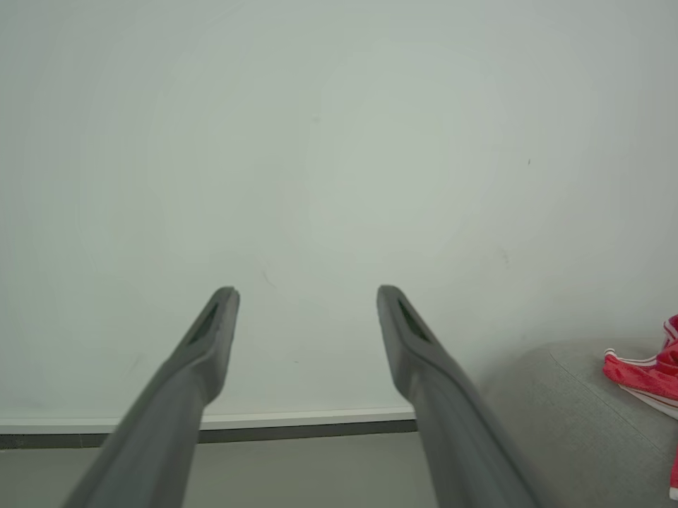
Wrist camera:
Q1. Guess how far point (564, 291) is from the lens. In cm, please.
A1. 74.6 centimetres

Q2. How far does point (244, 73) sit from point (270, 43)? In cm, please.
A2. 4.9 centimetres

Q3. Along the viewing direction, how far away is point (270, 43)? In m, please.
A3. 0.434 metres

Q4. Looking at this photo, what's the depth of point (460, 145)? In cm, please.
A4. 55.9 centimetres

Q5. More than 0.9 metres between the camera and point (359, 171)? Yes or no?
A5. no

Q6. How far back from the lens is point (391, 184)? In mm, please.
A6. 551 millimetres

